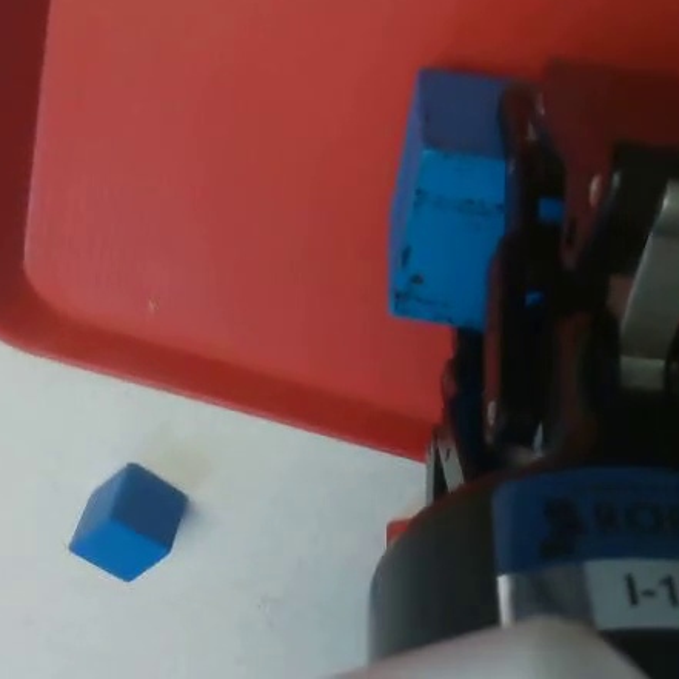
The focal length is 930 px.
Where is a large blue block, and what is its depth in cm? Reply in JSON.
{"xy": [448, 208], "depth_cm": 22.8}
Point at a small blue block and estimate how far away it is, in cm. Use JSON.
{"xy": [130, 521], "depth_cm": 35.9}
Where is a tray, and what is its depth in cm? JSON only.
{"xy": [151, 131], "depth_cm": 28.7}
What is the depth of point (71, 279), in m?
0.322
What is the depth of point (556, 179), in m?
0.203
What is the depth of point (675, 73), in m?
0.265
